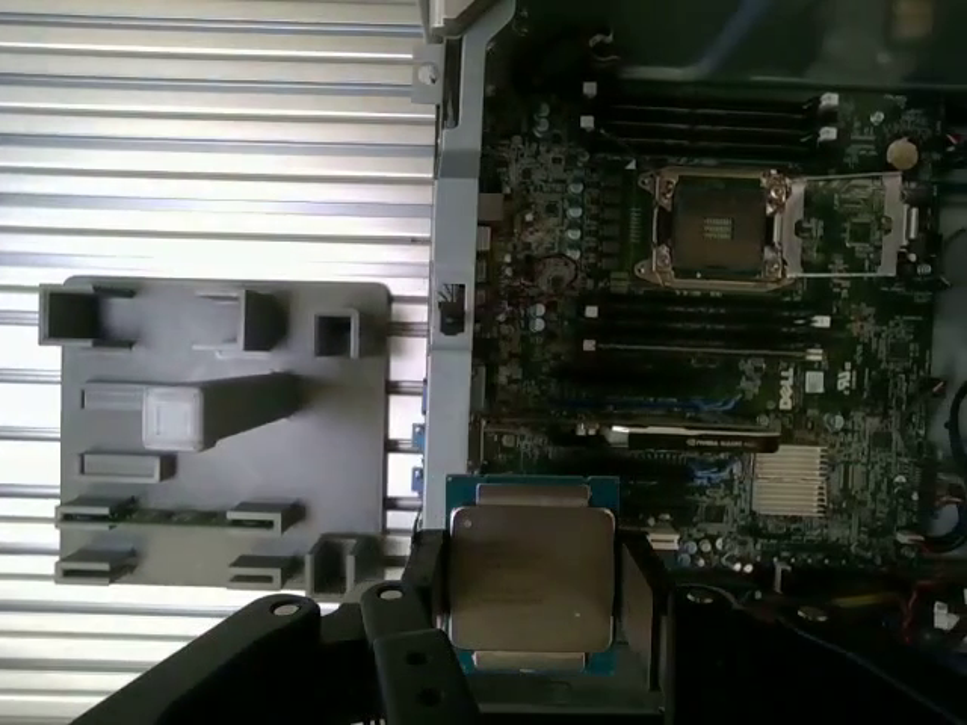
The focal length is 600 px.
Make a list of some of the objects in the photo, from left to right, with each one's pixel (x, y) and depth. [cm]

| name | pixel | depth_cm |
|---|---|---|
| CPU socket | [715, 230] | 37.5 |
| green computer motherboard | [718, 305] | 37.7 |
| silver heat sink | [792, 481] | 37.8 |

